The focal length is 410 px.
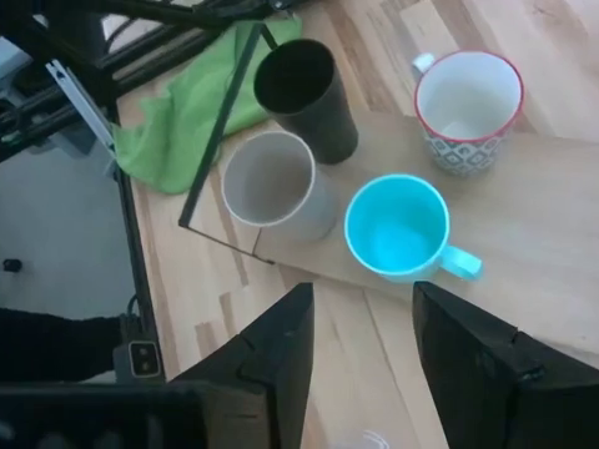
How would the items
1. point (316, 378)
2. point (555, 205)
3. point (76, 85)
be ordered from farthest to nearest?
1. point (76, 85)
2. point (316, 378)
3. point (555, 205)

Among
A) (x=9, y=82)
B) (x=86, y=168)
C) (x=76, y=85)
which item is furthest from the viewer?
(x=86, y=168)

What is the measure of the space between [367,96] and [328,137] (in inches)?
6.43

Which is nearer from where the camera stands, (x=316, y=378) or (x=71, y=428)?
(x=71, y=428)

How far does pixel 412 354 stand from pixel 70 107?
0.656 metres

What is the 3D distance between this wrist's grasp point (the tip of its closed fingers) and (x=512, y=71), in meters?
0.294

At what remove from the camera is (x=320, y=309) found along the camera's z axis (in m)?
0.471

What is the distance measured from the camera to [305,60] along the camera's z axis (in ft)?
1.239

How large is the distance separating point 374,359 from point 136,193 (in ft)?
1.375

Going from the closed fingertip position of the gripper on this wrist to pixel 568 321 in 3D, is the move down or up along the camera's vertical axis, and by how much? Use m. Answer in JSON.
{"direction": "down", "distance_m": 0.067}

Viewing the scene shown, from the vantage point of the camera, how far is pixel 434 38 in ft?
1.678

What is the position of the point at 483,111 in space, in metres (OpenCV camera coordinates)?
(0.183, -0.112, 0.390)

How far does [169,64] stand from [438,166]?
18.29 inches

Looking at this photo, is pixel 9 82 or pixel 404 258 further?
pixel 9 82

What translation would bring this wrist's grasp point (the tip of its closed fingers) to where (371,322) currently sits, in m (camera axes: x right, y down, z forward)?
(0.063, 0.090, 0.338)

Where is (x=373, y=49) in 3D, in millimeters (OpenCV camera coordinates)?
(100, -236, 539)

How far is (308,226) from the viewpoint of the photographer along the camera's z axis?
1.242 ft

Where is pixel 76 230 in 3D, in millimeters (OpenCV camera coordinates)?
(-991, 26, 1861)

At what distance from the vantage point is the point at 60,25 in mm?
634

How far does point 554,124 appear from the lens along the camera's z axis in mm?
431

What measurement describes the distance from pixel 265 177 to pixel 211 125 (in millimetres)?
233

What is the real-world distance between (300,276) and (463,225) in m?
0.199

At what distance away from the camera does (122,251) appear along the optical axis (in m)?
1.732

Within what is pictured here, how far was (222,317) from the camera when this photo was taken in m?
0.514

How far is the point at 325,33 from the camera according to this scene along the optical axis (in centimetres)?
57.4

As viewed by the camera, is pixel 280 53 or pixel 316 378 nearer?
pixel 280 53

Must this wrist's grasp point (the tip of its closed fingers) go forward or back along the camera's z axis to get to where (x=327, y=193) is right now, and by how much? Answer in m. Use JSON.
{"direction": "forward", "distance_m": 0.275}
